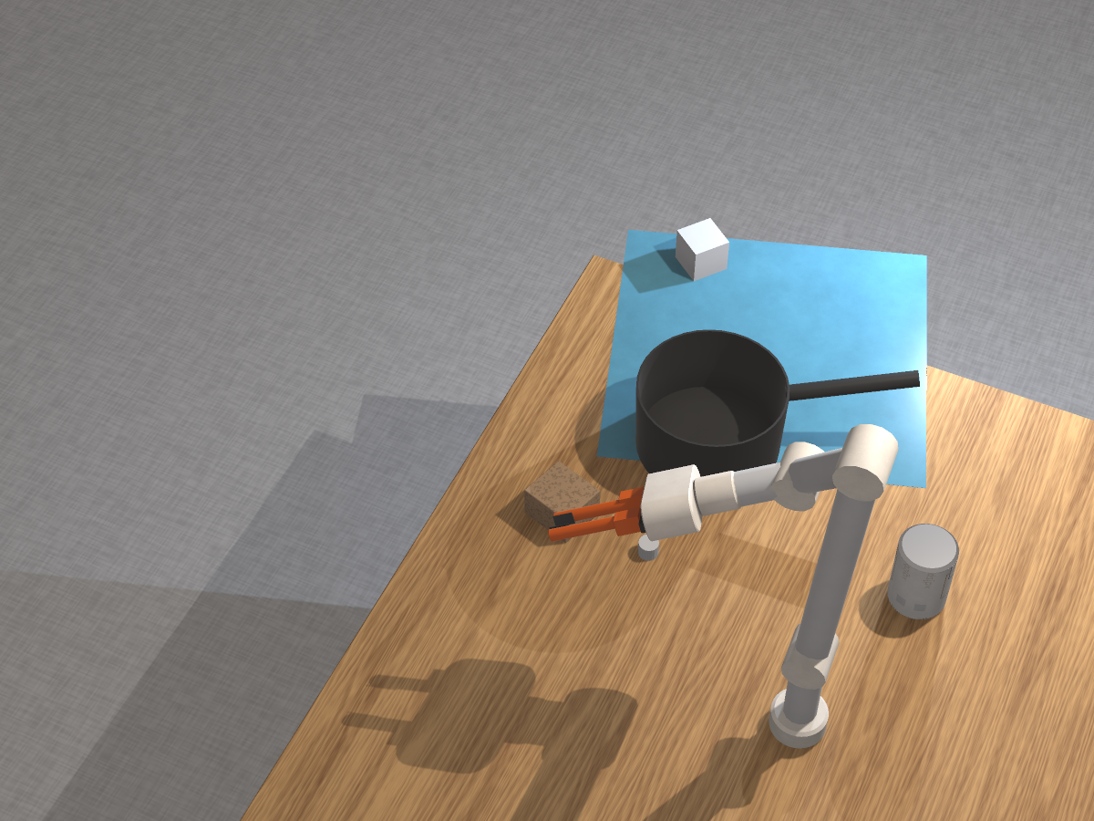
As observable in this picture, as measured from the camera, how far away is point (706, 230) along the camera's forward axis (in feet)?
9.181

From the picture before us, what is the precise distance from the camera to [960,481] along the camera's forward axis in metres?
2.577

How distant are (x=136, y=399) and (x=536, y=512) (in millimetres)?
1388

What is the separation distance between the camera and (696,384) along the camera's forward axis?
2.673 metres

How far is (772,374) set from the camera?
8.483ft

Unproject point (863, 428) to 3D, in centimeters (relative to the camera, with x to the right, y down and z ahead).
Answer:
(31.5, 1.8, 193.5)

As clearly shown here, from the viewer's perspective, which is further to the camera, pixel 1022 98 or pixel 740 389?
pixel 1022 98

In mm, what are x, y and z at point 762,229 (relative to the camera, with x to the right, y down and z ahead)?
(438, -368, 3953)

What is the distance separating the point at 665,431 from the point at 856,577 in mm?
307

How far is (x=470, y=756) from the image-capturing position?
7.601ft

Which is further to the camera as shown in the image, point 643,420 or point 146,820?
point 146,820

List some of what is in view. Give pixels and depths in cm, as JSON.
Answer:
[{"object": "can", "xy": [923, 571], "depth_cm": 235.6}, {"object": "cube", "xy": [702, 249], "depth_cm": 277.4}]

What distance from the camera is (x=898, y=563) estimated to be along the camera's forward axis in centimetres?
238.7

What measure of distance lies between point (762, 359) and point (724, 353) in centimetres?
5.9

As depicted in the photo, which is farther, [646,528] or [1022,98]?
[1022,98]

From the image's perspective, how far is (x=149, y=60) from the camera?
429.2cm

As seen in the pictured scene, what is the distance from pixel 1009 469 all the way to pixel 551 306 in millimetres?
1401

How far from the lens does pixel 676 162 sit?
4.078m
